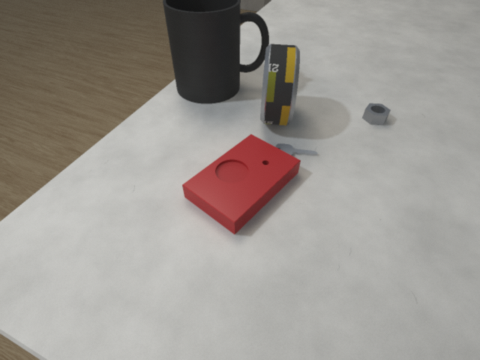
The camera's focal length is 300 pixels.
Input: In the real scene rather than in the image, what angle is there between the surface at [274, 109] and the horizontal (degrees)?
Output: 85
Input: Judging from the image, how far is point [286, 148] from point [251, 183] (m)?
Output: 0.078
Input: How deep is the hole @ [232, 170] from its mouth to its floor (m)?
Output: 0.003
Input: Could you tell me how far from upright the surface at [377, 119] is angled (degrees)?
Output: 1
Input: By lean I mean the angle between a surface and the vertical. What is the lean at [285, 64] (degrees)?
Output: 58
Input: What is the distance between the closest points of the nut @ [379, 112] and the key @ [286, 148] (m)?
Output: 0.091
